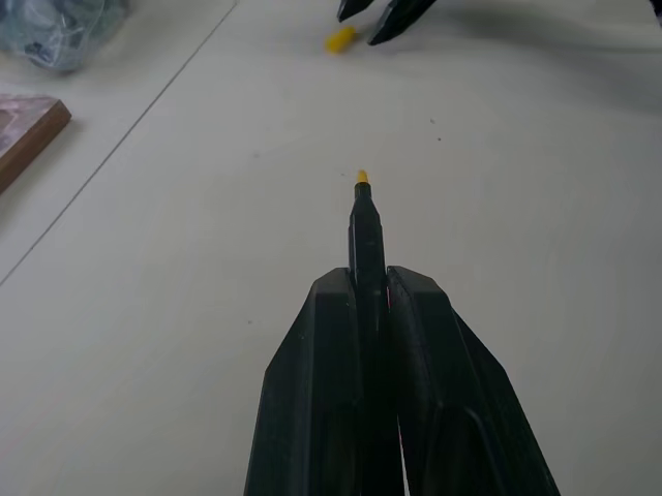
d(the spot at (287, 376), the marker at (364, 222)) (centimetres)	5.0
d(the spot at (130, 123), the spot at (58, 146)) (centimetres)	5.4
d(the spot at (65, 59), the spot at (370, 268)) (centimetres)	37.1
